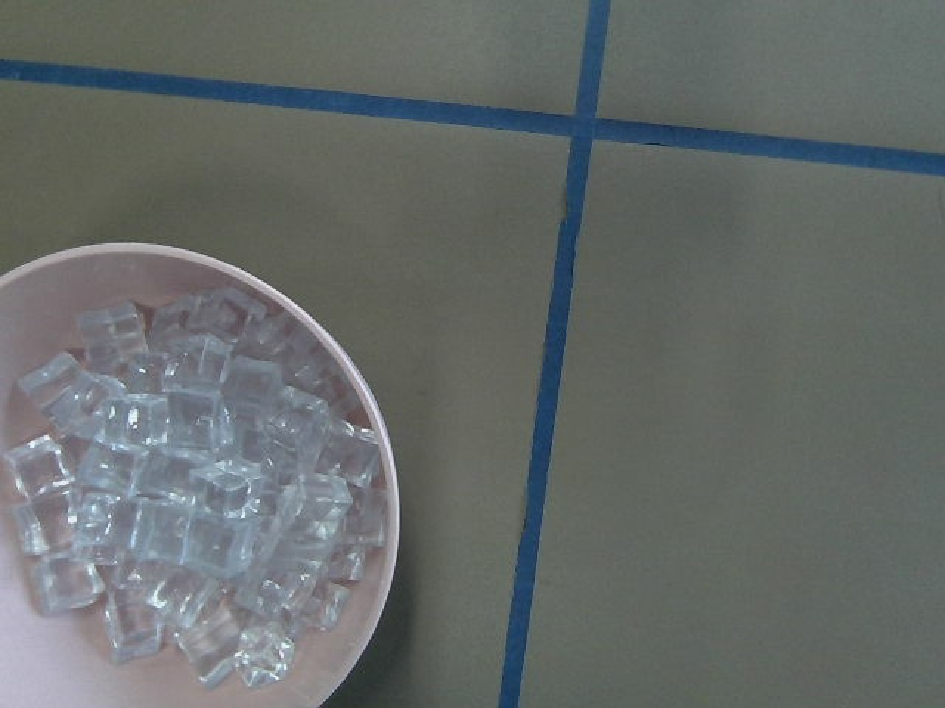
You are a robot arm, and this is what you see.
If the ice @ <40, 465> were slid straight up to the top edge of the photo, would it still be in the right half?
no
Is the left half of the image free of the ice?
no
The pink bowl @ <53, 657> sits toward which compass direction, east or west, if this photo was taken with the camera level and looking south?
east
